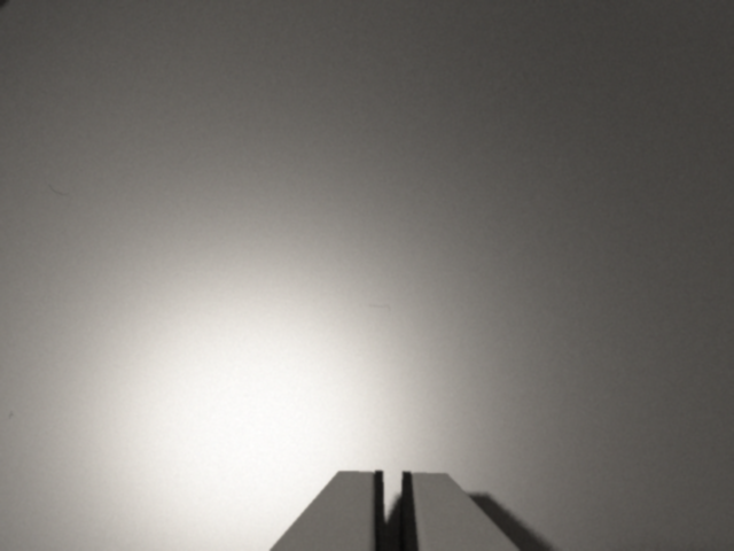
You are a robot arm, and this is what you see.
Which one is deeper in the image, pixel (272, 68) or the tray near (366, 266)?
The more distant is pixel (272, 68).
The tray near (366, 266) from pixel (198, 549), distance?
Around 59 millimeters, point to point.
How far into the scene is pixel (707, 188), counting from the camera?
122 millimeters.
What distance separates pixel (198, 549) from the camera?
113 millimeters.
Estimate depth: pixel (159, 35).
158 millimeters from the camera.
